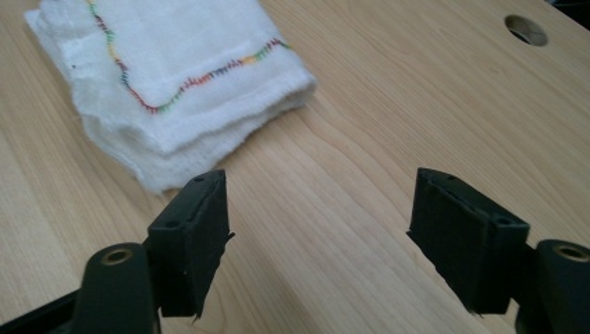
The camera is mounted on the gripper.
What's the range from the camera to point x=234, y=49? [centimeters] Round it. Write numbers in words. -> eighteen centimetres
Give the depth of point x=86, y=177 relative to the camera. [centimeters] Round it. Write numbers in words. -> sixteen centimetres
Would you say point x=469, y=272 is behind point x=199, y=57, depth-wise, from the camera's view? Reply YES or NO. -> NO
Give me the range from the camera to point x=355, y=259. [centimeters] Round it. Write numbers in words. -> sixteen centimetres
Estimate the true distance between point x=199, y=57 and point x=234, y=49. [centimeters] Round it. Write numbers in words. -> two centimetres
